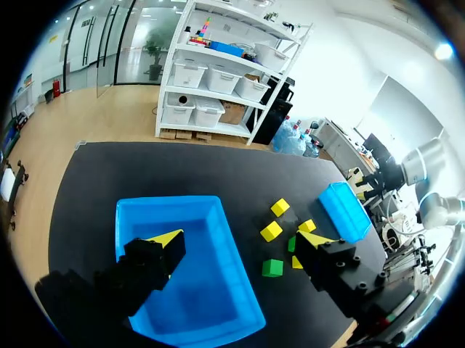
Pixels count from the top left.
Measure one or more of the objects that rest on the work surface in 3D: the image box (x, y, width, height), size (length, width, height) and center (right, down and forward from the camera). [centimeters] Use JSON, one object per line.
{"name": "green cube", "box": [262, 259, 21, 19], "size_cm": [3.5, 3.2, 2.8], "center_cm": [7.4, 18.5, 24.8]}
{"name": "yellow cube", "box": [260, 221, 23, 21], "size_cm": [3.2, 3.2, 2.7], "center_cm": [8.2, 12.7, 30.8]}
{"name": "yellow cube", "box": [271, 199, 19, 18], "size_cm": [3.0, 3.0, 2.8], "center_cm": [11.7, 8.6, 36.5]}

